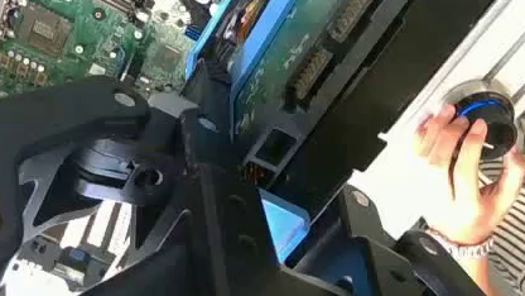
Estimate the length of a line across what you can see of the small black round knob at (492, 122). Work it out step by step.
Real span: about 6.1 cm
Endpoints: (475, 94), (509, 150)
Span in the image = sqrt((509 - 475)^2 + (150 - 94)^2) = 66 px
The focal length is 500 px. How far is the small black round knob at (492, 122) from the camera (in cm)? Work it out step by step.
Distance from the camera = focal length * real span / span in the image = 500 * 6.1 / 66 = 46.2 cm
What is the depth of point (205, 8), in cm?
38.1
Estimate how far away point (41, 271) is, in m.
0.405
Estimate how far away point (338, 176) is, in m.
0.129
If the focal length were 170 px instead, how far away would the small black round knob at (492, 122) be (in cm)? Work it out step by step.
Distance from the camera = focal length * real span / span in the image = 170 * 6.1 / 66 = 15.7 cm
